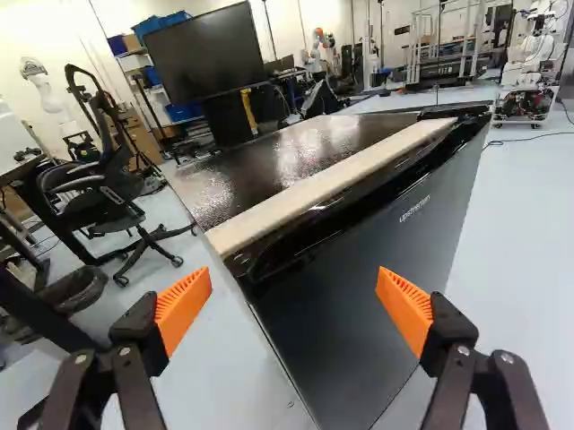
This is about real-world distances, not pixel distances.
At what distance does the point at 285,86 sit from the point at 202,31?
359.2 cm

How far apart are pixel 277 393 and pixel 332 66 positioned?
9.29 metres

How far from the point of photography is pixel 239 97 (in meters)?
3.41

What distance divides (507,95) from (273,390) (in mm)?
3492

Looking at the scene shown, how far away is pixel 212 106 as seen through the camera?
339.4 centimetres

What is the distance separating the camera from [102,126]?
46.78 inches

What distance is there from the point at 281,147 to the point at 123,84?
512.5cm

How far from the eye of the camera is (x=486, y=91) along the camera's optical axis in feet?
12.58

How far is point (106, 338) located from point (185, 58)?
11.806ft

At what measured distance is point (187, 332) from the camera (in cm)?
105.2

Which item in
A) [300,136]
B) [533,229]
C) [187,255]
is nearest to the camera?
[300,136]

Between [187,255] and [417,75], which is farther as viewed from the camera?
[417,75]

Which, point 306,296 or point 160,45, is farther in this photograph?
point 160,45

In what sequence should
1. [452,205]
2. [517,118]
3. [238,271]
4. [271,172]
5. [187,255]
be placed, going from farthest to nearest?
[517,118], [187,255], [452,205], [271,172], [238,271]

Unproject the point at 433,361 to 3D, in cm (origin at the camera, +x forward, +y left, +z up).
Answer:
(11.1, -7.2, -7.2)

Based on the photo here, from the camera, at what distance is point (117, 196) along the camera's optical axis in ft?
3.95

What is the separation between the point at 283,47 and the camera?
5913 millimetres

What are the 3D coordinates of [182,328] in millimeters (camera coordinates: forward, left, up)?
(138, 74, -68)

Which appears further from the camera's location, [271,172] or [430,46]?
[430,46]

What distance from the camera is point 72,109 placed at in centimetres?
221.5

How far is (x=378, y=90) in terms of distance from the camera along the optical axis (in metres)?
6.56

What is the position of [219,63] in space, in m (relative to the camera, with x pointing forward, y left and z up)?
(3.091, 1.127, 2.356)

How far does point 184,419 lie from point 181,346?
308 mm
